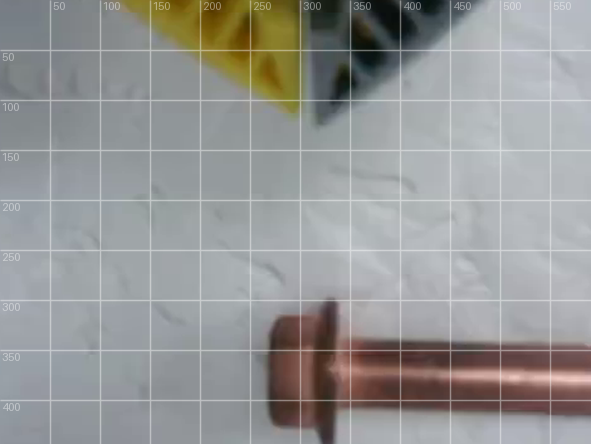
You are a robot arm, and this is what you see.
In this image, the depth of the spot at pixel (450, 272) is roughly 15.0 cm.
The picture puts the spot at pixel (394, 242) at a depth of 15.3 cm.
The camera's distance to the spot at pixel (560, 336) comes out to 14.7 cm.
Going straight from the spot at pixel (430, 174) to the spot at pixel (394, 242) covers 2.1 cm.
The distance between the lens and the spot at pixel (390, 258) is 15.2 cm.
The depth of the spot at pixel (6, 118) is 15.7 cm.
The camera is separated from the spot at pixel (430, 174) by 15.3 cm.
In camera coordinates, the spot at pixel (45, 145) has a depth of 15.7 cm.
